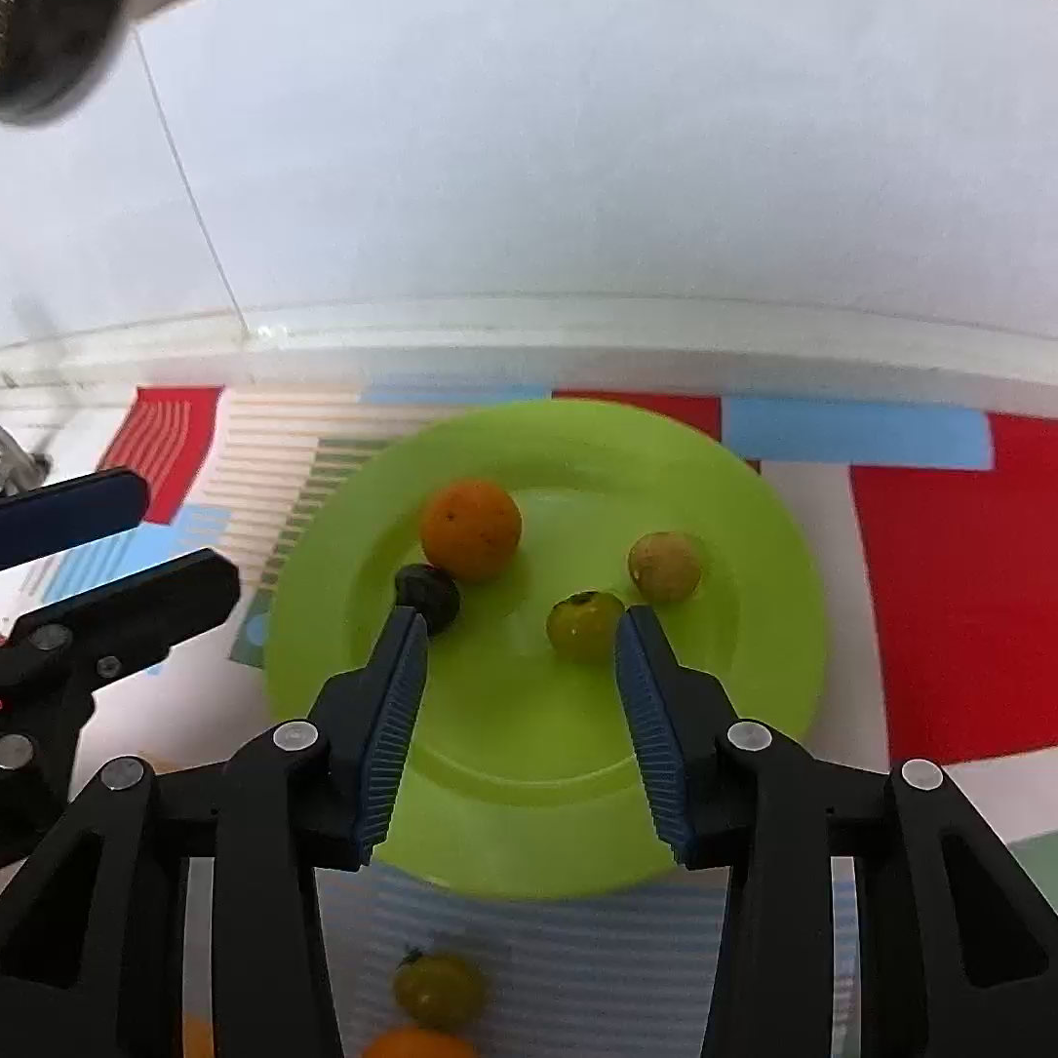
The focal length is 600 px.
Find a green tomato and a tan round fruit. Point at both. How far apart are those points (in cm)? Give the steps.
Green tomato: at (583, 625), depth ≈ 20.4 cm
Tan round fruit: at (664, 567), depth ≈ 21.7 cm
Gap across the image ≈ 3.6 cm
Depth gap = 21.7 - 20.4 = 1.3 cm
Total distance = √(gap across the image² + depth gap²) = √(3.6² + 1.3²) = 3.8 cm
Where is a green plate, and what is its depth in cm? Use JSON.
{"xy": [766, 669], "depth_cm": 19.5}
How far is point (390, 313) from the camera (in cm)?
31.3
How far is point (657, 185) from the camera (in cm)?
23.6
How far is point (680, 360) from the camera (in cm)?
28.5
